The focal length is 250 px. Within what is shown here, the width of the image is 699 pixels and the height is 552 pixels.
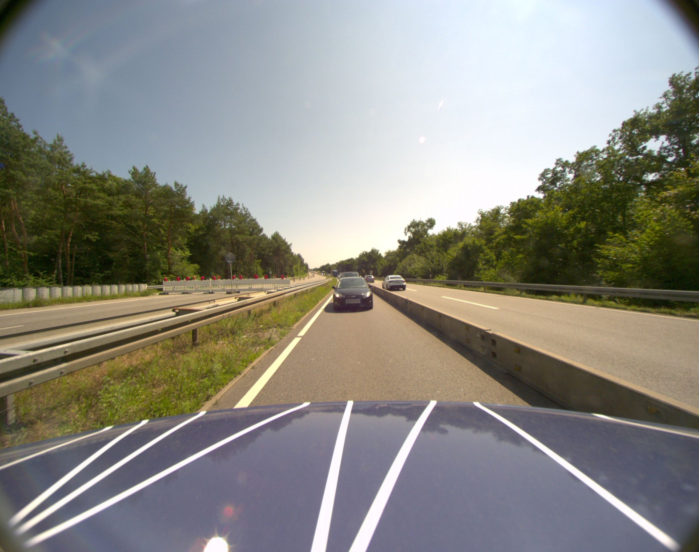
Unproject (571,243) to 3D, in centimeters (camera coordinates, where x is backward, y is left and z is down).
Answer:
(-1891, -1702, -270)

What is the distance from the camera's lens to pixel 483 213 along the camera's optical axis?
1823 inches

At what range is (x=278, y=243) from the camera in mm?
75808

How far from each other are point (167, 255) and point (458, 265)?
40.6 meters

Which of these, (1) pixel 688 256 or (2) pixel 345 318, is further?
(1) pixel 688 256

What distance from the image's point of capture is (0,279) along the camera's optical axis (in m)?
19.3

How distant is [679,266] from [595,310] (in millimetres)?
4683

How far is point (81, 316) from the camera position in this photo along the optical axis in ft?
29.2

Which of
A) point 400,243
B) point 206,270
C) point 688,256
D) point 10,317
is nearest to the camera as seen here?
point 10,317

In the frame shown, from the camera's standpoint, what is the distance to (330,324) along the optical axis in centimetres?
849

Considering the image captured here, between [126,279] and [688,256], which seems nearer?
[688,256]

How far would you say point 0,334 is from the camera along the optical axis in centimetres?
604

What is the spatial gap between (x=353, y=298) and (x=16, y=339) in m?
9.46

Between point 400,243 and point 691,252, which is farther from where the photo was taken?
point 400,243

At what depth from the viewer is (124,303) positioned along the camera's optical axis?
1345 centimetres

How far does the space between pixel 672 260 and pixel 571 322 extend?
7421 mm

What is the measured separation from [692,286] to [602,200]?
12.4 meters

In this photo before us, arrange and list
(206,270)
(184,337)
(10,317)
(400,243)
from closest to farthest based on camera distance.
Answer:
(184,337), (10,317), (206,270), (400,243)

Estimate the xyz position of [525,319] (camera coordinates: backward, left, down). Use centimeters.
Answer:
(-815, -579, 136)

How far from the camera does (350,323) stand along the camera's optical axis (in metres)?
8.73

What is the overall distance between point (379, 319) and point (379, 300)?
6.84 m

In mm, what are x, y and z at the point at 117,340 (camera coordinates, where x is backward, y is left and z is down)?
(-3560, 3384, 894)

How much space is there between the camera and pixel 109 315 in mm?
9020
